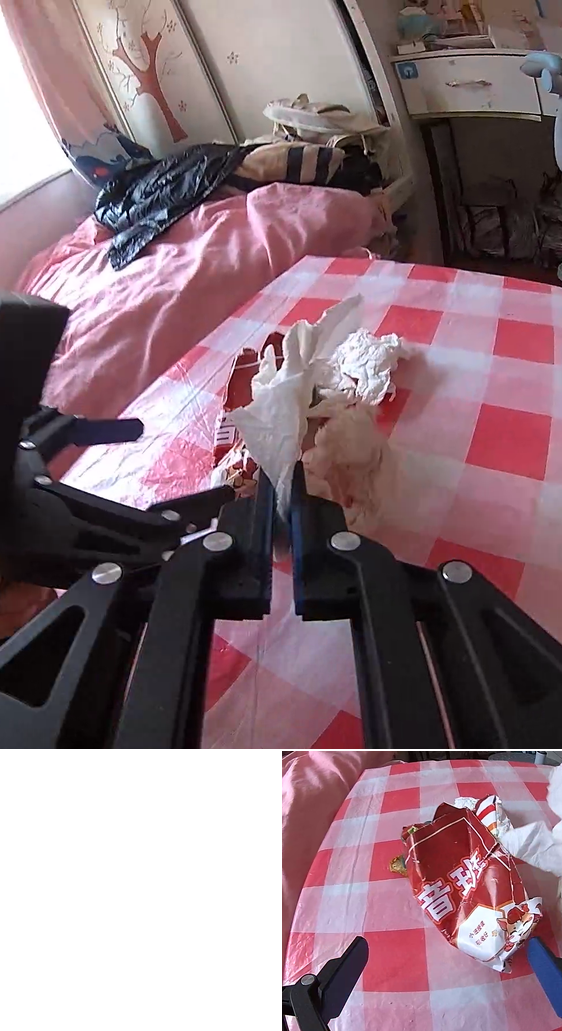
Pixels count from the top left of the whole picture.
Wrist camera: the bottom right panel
Question: What's the camera depth reading for the checked tabletop at (396, 899)? Roughly is fine.
Answer: around 189 mm

Question: the depth at the red snack bag at (467, 879)? Roughly is fine.
Answer: around 136 mm

Question: Is it the case that the spot at (372, 1013) is closer to the camera than the spot at (295, 901)? Answer yes or no.
Answer: yes

Question: Estimate the distance between the camera and the spot at (497, 1022). Roughly is fine.
Answer: around 120 mm

Question: Please tell me the depth of the spot at (429, 861) as seen from the camera. Roughly is fine.
Answer: around 144 mm

Question: Distance of the spot at (385, 971) from camera < 380 mm? Answer yes or no.
Answer: yes

